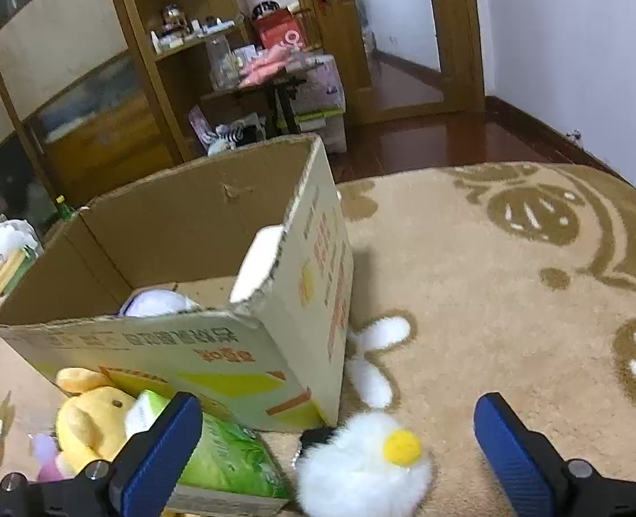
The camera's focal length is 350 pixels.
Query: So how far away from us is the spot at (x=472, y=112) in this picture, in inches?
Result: 71.0 inches
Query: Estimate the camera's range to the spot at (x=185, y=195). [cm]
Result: 25.6 centimetres
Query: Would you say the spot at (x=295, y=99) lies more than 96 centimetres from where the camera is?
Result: Yep
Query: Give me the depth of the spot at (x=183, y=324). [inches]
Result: 4.7 inches
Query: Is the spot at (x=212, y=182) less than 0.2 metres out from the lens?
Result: Nope
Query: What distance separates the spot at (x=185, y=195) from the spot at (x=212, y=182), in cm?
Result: 2.7 centimetres
